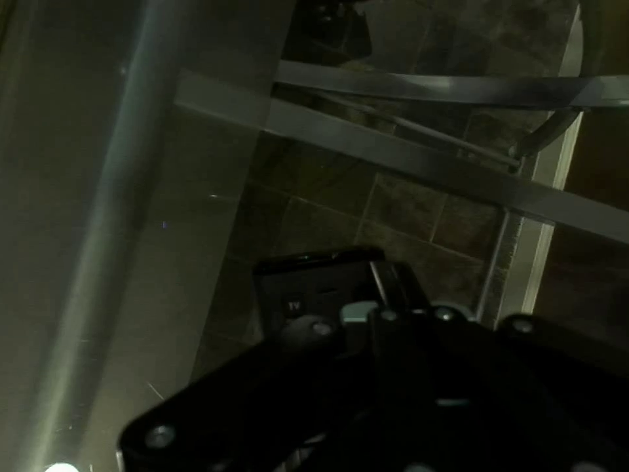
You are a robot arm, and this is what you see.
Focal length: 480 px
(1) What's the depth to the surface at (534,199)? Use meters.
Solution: 0.237
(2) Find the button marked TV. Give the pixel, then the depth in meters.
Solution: (295,306), 0.172 m
